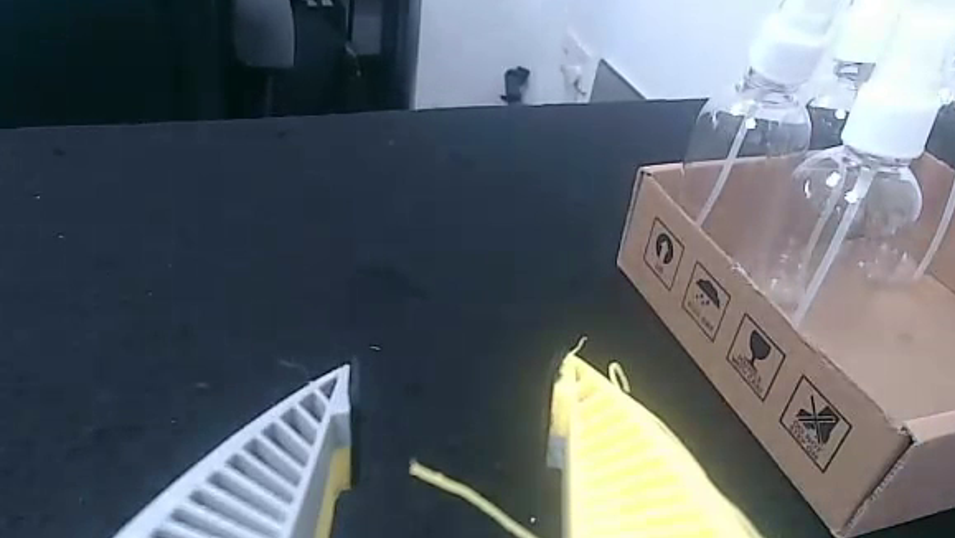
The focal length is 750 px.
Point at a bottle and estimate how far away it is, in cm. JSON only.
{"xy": [855, 202], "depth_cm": 24.0}
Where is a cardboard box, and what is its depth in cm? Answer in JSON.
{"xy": [866, 405], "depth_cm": 21.3}
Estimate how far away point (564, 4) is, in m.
1.54
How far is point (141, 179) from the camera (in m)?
0.38
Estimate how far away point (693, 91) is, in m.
1.18
